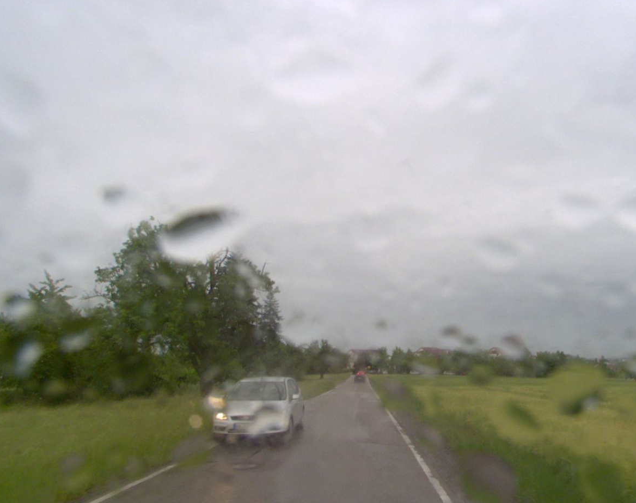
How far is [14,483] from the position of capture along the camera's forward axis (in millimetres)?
6457

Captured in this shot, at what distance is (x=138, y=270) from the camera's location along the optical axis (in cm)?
2582

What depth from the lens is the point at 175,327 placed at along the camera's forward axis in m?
23.8

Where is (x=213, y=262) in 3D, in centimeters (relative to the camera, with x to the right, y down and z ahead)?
(-492, 61, 2605)

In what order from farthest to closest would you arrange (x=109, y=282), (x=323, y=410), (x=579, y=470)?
1. (x=109, y=282)
2. (x=323, y=410)
3. (x=579, y=470)

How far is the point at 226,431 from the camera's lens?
37.7 feet

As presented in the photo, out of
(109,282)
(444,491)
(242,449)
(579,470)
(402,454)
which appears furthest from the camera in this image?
(109,282)

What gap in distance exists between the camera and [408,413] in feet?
63.2

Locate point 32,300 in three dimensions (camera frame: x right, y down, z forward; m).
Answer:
(-19.50, 3.54, 37.98)

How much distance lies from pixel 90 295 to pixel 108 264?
2.01 meters

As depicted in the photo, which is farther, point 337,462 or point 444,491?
point 337,462

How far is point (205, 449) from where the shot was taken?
1069 centimetres

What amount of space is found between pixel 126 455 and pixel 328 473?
11.2ft

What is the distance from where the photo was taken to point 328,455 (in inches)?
370

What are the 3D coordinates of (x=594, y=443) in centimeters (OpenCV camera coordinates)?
(376, 253, 657)

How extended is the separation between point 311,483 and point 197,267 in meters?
19.6

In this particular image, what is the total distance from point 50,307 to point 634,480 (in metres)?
40.8

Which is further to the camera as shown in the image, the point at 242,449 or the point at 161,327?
the point at 161,327

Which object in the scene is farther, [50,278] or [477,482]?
[50,278]

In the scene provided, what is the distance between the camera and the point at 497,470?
22.1 ft

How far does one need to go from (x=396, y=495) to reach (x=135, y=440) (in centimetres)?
478

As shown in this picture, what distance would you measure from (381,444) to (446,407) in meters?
5.01

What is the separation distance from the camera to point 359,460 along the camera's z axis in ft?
28.3
